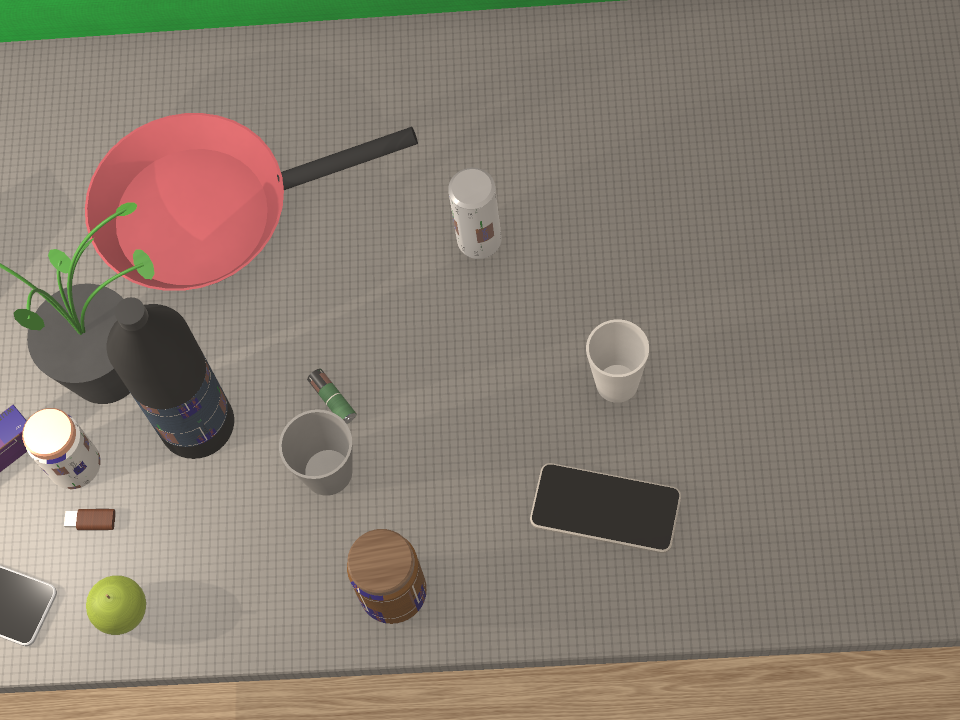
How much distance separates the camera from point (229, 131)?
2.155m

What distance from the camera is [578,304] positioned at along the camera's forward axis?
2069 millimetres

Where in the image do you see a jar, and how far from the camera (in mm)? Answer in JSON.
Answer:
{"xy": [61, 448], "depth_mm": 1921}

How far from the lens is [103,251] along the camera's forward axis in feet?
6.877

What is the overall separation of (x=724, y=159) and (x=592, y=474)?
0.435 meters

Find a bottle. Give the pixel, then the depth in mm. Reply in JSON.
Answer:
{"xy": [169, 378], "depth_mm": 1821}

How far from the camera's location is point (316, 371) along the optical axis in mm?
2035

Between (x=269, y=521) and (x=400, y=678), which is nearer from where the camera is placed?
(x=269, y=521)

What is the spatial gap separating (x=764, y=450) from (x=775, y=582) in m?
0.153

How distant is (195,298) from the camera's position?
2106 millimetres

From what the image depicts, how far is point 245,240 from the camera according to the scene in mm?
2127

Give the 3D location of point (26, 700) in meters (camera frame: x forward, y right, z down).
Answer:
(2.826, -0.725, 0.544)

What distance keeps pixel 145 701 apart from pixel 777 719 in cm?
99.5

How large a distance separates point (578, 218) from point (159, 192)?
20.20 inches

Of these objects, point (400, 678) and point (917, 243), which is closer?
point (917, 243)

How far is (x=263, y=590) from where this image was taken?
1.958 m

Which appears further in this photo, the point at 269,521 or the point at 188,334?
the point at 269,521

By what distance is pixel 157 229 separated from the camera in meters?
2.141

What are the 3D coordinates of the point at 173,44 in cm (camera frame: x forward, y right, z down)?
(224.9, -39.0, -40.1)
